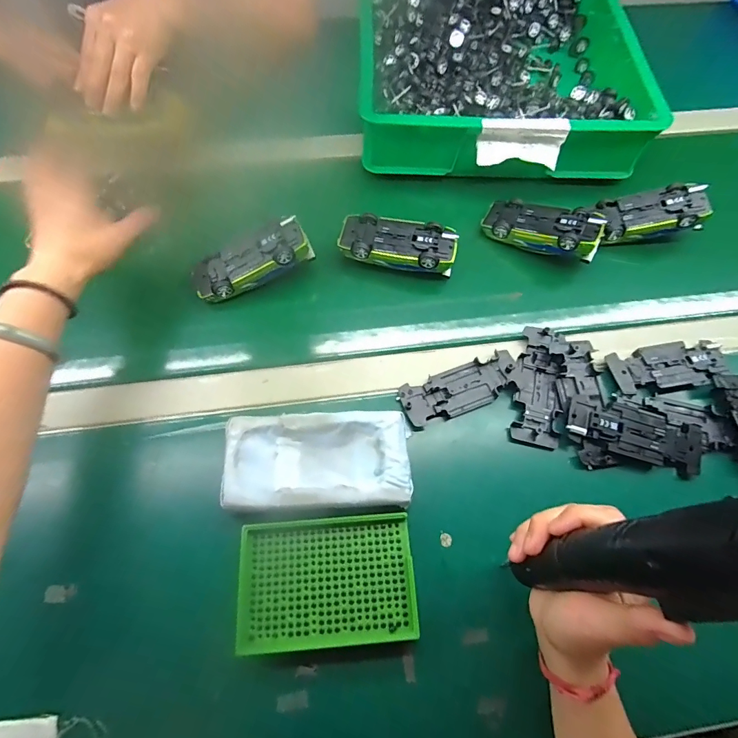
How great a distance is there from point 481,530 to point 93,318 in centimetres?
48.2

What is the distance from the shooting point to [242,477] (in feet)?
1.12

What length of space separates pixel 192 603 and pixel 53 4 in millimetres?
871

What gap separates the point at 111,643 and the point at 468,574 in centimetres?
30.2

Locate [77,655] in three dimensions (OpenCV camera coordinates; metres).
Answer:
(-0.232, 0.229, 0.315)

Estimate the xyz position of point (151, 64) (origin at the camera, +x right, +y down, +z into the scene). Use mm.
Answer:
(-256, -360, 476)

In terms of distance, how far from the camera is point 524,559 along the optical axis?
10.54 inches

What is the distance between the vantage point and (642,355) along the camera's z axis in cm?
41.0

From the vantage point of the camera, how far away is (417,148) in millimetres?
492

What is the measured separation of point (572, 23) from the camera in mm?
642

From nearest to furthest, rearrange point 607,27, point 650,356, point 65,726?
point 65,726 < point 650,356 < point 607,27

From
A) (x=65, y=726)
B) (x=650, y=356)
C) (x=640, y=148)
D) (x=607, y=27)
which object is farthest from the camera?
(x=607, y=27)

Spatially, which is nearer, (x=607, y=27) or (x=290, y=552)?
(x=290, y=552)

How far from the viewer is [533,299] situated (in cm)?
48.9

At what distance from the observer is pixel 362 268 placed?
0.51 metres

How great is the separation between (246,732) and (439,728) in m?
0.14

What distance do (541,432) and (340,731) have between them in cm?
29.1

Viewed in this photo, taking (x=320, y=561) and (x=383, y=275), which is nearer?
(x=320, y=561)

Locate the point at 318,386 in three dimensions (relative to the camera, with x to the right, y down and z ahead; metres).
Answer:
(-0.052, 0.018, 0.406)

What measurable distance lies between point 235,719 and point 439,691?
0.507ft

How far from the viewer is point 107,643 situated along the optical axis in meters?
0.32

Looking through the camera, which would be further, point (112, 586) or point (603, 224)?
point (603, 224)

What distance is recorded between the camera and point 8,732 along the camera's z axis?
0.28 meters
